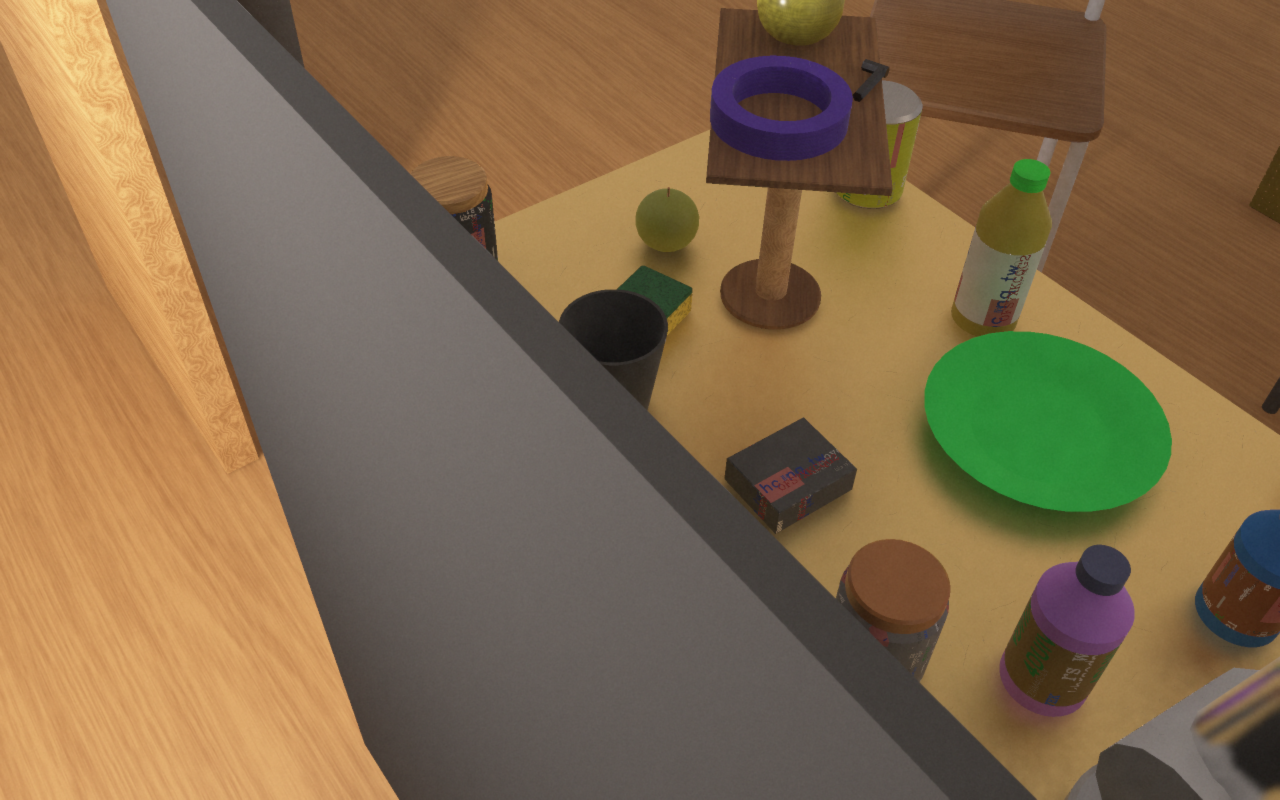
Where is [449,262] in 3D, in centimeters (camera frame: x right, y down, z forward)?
(-7.9, -5.7, 47.6)

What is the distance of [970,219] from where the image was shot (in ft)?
8.227

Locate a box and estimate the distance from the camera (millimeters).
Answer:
[789,474], 905 millimeters

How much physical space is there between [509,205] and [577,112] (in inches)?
15.35

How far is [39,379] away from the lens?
6.992ft

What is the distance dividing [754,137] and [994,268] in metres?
0.282

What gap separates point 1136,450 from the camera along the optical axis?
95.0 centimetres

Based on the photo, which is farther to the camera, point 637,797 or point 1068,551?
point 1068,551

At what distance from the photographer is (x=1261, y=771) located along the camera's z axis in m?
0.561

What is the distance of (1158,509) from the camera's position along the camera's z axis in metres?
0.923

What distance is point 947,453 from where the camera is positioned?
929 millimetres

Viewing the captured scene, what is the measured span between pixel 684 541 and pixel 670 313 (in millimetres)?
648

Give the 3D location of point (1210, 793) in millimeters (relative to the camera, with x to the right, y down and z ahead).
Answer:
(293, 202, 586)

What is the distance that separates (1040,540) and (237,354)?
70.5 cm

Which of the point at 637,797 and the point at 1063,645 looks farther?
the point at 1063,645

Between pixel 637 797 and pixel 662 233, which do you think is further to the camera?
pixel 662 233

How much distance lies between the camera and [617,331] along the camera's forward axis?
978 millimetres

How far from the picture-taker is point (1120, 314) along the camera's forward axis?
2.308 meters
